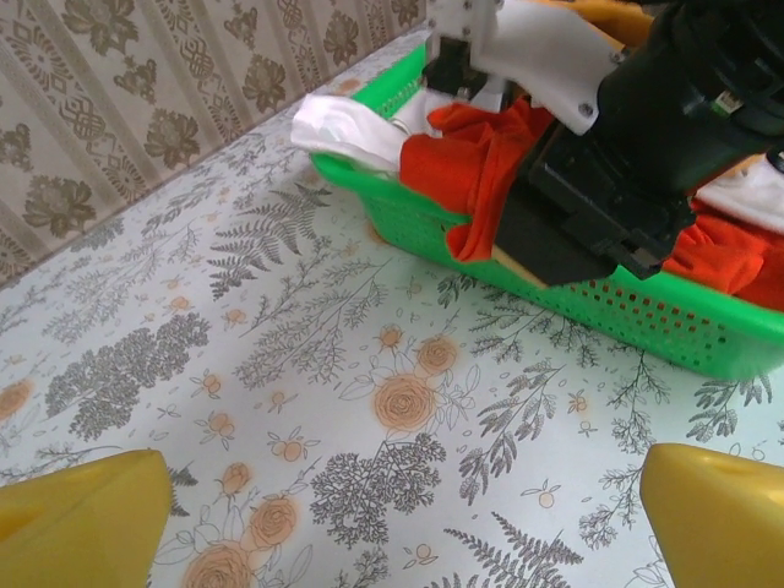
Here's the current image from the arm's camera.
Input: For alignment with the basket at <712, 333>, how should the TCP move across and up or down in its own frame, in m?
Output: right 0.165 metres, then down 0.056 metres
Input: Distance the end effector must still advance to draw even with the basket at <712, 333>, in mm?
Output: 148 millimetres
